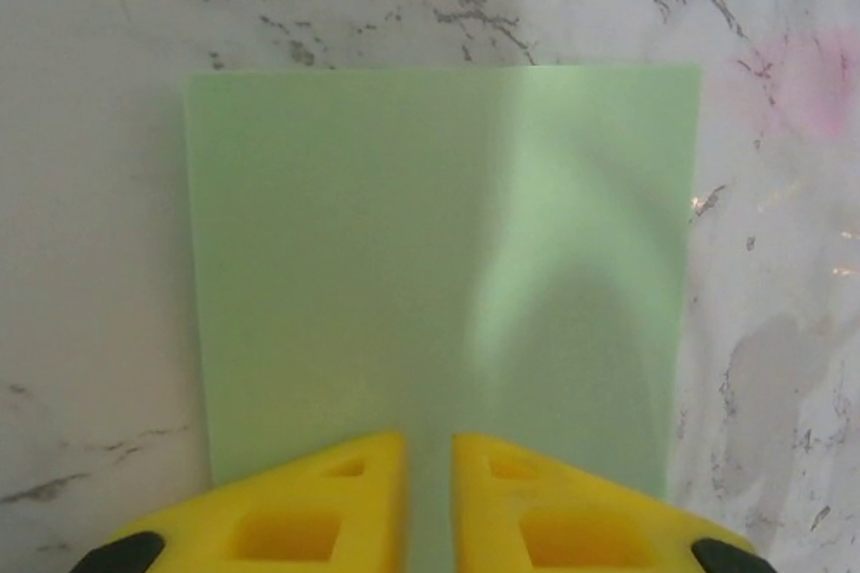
Question: Please find the distance between the green sheet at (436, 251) and the gripper's fingertips.
A: 20 millimeters
B: 31 millimeters
Answer: B: 31 millimeters

